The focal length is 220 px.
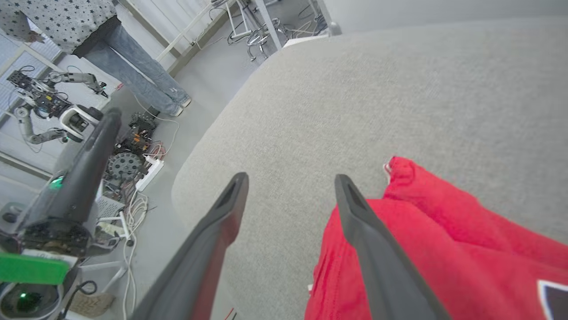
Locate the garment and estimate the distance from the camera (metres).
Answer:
(443, 249), 0.138 metres

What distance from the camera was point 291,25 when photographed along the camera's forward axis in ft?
5.50

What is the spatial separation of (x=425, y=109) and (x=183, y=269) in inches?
10.85

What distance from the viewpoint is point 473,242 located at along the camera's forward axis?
14.3 centimetres

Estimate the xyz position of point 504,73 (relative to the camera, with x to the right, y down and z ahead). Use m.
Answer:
(0.232, -0.090, 0.217)

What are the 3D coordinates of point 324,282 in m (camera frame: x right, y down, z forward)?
(0.035, 0.106, 0.185)

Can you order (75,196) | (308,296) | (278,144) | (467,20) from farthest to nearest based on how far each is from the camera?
(467,20)
(278,144)
(308,296)
(75,196)

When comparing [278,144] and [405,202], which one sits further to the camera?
[278,144]

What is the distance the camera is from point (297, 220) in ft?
0.88

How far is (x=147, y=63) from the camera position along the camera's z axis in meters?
2.10

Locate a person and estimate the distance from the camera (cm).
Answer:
(111, 35), 184.3 cm

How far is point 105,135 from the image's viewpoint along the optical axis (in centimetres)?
16.4

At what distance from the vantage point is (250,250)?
0.30 m

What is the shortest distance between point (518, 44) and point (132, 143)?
344.9 cm

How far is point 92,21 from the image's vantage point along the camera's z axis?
173.0cm

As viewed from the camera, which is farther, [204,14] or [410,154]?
[204,14]

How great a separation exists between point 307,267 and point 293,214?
6.4 cm

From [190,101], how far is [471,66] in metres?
2.76

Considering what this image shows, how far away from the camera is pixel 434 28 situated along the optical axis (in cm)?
31.7
